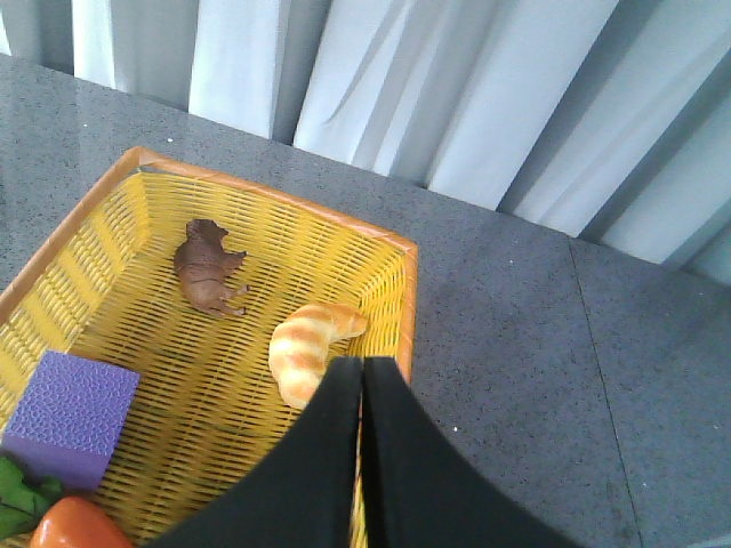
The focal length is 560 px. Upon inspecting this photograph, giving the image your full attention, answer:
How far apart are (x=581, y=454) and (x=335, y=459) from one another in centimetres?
52.5

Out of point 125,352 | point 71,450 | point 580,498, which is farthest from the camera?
point 580,498

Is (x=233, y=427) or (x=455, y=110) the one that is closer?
(x=233, y=427)

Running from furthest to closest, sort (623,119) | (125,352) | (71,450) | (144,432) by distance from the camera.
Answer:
(623,119) > (125,352) > (144,432) > (71,450)

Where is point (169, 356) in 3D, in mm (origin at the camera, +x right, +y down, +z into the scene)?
(-155, 78, 457)

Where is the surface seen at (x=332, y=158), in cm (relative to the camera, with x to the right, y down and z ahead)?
(-3.6, -13.1, 71.5)

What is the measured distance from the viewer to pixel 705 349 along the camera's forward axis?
0.691 meters

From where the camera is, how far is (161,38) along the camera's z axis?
65.9 cm

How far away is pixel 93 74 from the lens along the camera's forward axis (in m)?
0.672

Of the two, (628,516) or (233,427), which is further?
(628,516)

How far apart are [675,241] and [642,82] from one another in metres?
0.257

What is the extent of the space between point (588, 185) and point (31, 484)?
63.8cm

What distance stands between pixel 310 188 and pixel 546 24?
1.001 feet

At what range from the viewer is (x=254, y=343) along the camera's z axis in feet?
1.607

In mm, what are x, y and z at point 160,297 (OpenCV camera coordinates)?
(-174, 32, 489)

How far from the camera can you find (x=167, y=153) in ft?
2.082

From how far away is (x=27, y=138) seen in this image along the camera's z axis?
0.583m

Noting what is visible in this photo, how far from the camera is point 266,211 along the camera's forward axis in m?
0.536

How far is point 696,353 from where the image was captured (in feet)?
2.234

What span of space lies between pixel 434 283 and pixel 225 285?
23.6cm

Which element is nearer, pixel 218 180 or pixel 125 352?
pixel 125 352

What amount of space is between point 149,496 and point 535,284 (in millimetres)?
471

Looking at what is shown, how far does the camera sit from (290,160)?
0.690m
